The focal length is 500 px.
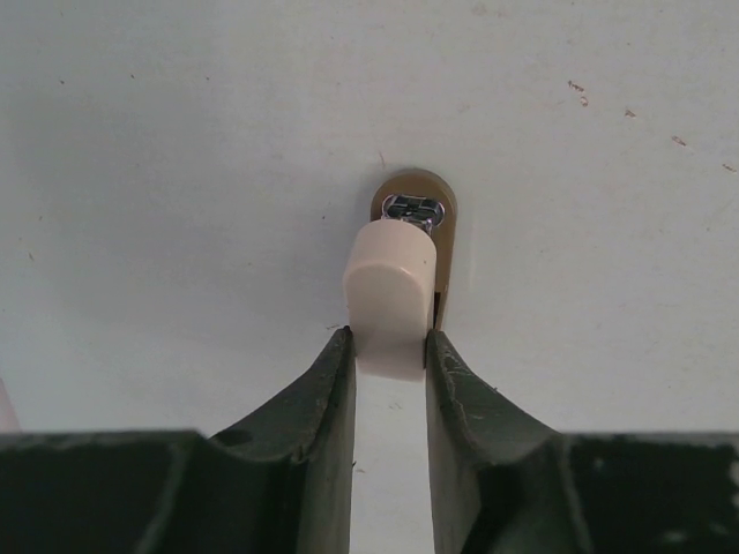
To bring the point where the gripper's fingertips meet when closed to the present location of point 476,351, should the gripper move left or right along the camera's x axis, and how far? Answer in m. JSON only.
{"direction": "right", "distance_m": 0.032}

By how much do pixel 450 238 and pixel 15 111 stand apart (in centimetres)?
17.7

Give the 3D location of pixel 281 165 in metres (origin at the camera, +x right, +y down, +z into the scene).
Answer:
(-0.030, -0.038, 0.171)

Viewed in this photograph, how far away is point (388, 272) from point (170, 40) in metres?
0.112

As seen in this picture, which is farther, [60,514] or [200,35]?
[200,35]

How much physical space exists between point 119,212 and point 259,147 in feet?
0.242

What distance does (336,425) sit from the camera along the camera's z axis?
93 mm

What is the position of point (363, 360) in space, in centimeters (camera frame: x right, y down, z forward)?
(-0.2, 2.5, 15.0)

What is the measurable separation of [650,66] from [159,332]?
21.1cm

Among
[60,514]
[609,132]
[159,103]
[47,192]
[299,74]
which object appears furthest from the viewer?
[47,192]

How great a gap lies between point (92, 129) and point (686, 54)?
196 millimetres

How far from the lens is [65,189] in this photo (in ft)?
0.684

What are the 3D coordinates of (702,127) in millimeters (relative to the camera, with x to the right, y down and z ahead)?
(87, -39, 124)

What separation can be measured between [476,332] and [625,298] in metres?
0.050

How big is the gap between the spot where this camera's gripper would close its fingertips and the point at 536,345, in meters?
0.054

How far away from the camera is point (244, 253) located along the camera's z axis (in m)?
0.192

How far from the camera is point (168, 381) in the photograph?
240 millimetres

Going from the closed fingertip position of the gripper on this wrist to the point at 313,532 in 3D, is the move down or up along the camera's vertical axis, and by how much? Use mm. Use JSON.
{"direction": "down", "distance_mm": 18}

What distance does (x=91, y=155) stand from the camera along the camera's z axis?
0.644ft

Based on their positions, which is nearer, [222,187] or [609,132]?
[609,132]

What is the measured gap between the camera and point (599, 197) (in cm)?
14.1

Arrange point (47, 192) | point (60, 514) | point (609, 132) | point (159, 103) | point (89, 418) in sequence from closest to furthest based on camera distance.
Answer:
point (60, 514)
point (609, 132)
point (159, 103)
point (47, 192)
point (89, 418)

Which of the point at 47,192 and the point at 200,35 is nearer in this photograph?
the point at 200,35

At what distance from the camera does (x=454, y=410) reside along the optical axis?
3.31 inches

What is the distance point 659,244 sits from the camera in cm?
14.0

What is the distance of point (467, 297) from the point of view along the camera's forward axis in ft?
0.553

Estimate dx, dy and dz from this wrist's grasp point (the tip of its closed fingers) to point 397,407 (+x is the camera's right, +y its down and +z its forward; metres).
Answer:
(0.005, 0.035, 0.051)
